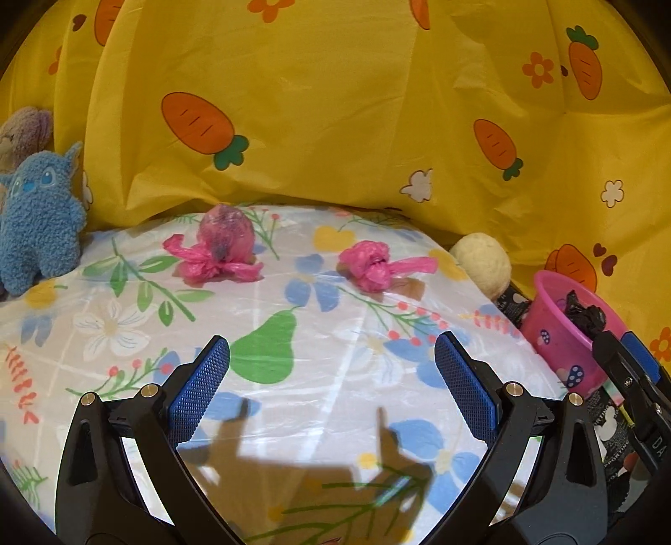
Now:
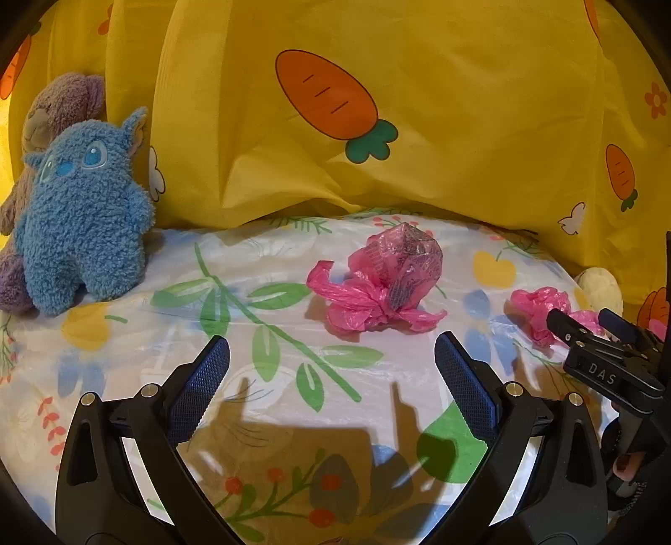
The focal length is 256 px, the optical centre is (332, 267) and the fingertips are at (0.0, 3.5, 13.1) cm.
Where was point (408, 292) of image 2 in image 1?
[224, 247]
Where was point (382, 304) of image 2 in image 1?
[211, 258]
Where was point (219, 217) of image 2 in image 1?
[126, 217]
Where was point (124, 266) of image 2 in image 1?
[67, 253]
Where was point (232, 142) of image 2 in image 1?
[132, 164]
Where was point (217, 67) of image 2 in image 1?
[118, 118]
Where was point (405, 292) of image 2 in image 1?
[222, 247]
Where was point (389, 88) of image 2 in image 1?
[240, 110]
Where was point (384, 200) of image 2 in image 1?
[249, 196]
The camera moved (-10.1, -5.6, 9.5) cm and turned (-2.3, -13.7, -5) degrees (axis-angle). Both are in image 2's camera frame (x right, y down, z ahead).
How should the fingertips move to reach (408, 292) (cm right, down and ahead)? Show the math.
Match in image 1: (224, 247)
Lens distortion: too large to triangulate
Depth ≈ 17.4 cm
Right of the camera ≈ 5.4 cm
Down from the camera ≈ 1.7 cm
Offset = (right, down, depth) - fingertips = (5.4, 1.7, 17.4) - (0.0, 3.5, 13.1) = (5.4, -1.8, 4.3) cm
Between the fingers? no
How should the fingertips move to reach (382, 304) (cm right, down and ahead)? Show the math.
Match in image 1: (211, 258)
Lens distortion: too large to triangulate
Depth ≈ 17.7 cm
Right of the camera = (x - centre x) × depth / focal length = (382 - 332) × 17.7 / 256 = 3.5 cm
Down from the camera = (y - centre y) × depth / focal length = (304 - 267) × 17.7 / 256 = 2.6 cm
Offset = (right, down, depth) - fingertips = (3.5, 2.6, 17.7) - (0.0, 3.5, 13.1) = (3.5, -0.9, 4.6) cm
Between the fingers? no
